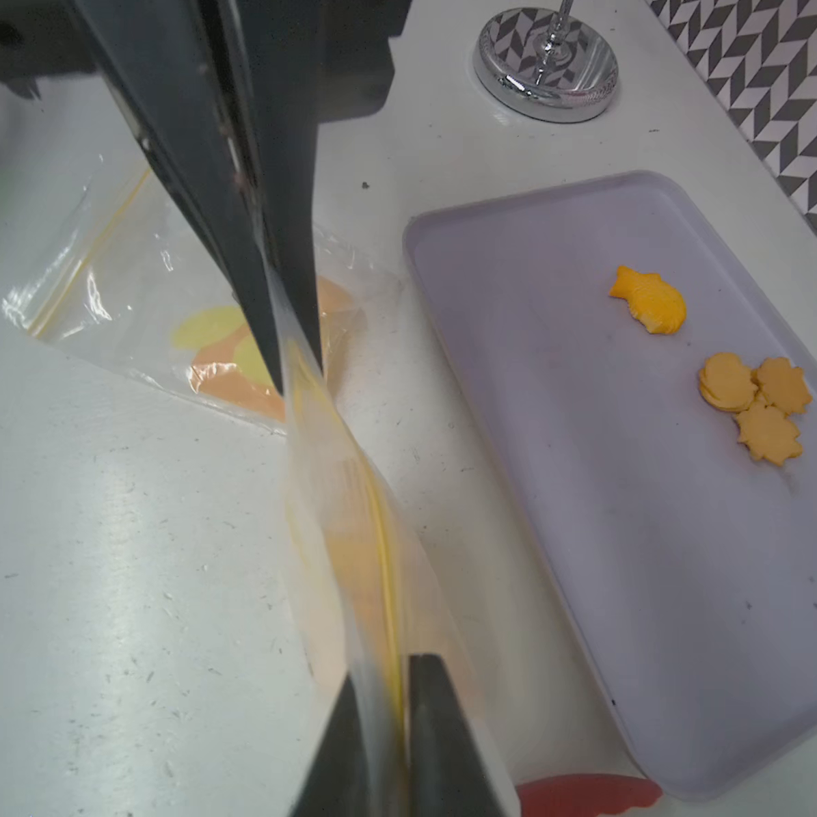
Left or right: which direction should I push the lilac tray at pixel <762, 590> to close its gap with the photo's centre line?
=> left
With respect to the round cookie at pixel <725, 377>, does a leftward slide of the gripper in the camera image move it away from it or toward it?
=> away from it
